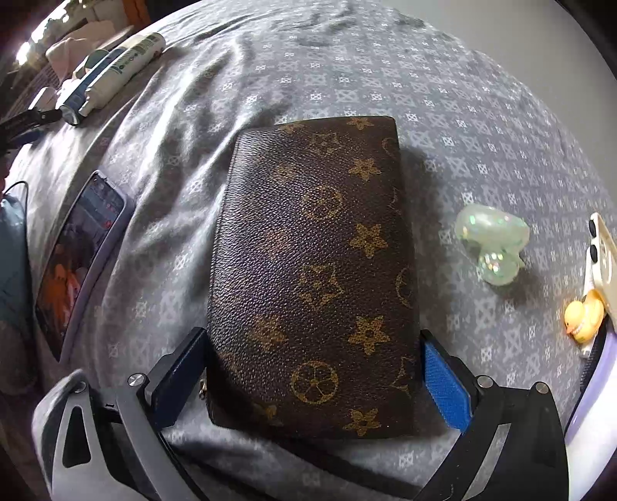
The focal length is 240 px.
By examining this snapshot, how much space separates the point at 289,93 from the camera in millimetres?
171

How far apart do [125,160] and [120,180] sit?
0.083ft

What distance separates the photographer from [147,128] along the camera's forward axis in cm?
17.5

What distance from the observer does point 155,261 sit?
132 mm

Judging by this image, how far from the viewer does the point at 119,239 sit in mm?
139

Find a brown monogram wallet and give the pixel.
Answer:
(316, 269)

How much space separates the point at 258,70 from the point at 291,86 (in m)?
0.05

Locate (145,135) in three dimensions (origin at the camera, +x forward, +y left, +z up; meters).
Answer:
(0.172, 0.161, 0.118)

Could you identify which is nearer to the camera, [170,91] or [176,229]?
[176,229]

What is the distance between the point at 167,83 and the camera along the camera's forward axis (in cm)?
19.5

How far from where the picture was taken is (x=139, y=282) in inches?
5.06

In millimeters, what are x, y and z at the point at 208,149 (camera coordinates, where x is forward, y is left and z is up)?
(154, 75, 78)

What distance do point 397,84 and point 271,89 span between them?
4.62 inches

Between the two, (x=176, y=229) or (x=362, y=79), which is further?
(x=362, y=79)

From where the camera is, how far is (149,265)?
0.430 ft

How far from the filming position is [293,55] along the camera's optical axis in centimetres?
19.5

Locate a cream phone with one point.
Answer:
[599,254]

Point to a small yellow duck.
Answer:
(582, 317)

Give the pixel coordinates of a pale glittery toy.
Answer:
[492,242]

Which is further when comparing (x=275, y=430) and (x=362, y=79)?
(x=362, y=79)

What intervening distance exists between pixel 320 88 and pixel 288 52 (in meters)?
0.10
